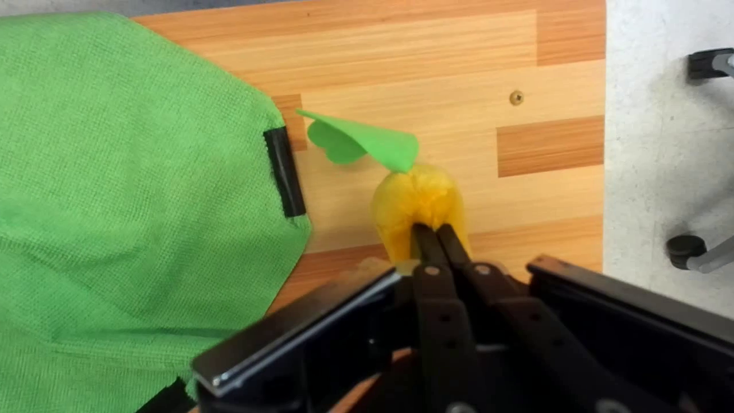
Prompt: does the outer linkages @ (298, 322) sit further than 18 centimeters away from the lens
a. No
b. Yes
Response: a.

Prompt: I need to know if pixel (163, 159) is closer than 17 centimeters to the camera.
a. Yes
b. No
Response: b.

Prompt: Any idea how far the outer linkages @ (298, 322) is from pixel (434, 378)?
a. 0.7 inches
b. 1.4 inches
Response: b.

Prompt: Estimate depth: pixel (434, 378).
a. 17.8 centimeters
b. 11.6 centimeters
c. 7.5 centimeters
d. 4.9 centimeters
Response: c.

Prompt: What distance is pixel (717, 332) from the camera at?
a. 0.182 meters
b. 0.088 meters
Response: b.

